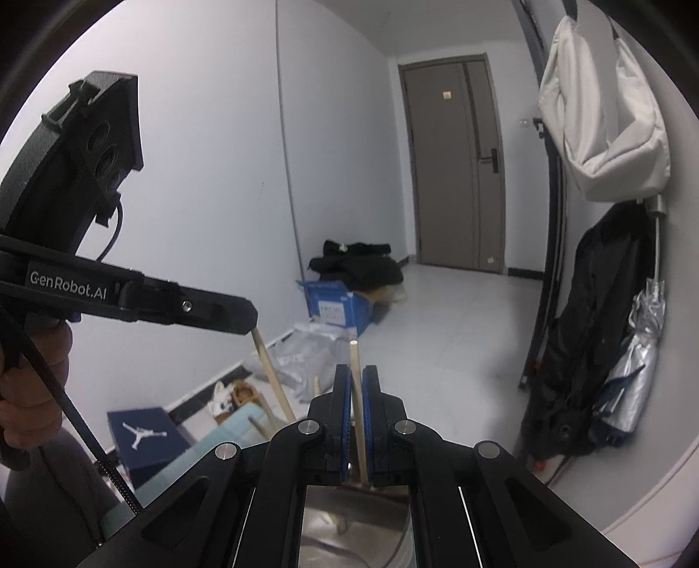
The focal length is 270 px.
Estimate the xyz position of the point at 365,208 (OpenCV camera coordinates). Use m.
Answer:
(0.059, -0.682, 1.854)

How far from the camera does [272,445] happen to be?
7.0cm

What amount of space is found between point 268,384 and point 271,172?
38.49 inches

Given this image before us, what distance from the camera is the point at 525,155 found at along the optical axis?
161.0 cm

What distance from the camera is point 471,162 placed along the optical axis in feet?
6.270

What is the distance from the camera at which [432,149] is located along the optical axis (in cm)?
205.4

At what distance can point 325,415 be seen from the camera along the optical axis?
0.295 ft

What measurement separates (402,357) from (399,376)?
0.143 m

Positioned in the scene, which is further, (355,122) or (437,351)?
(355,122)

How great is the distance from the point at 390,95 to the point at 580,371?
2.556 meters

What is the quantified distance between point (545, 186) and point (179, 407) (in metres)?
2.714

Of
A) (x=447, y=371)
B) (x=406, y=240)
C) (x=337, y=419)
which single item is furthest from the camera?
(x=406, y=240)

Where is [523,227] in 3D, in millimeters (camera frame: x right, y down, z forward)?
(1377, -631, 1876)

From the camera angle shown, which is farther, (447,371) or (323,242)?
(323,242)

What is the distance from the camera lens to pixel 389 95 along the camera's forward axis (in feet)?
6.236

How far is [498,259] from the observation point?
2.123 m

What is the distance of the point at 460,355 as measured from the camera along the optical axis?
1186 millimetres

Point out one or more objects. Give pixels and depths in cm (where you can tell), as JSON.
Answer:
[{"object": "pale wooden chopstick", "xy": [355, 376], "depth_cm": 11.8}, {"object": "dark Jordan shoebox", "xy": [140, 435]}, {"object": "round metal utensil holder", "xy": [350, 516], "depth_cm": 15.8}]
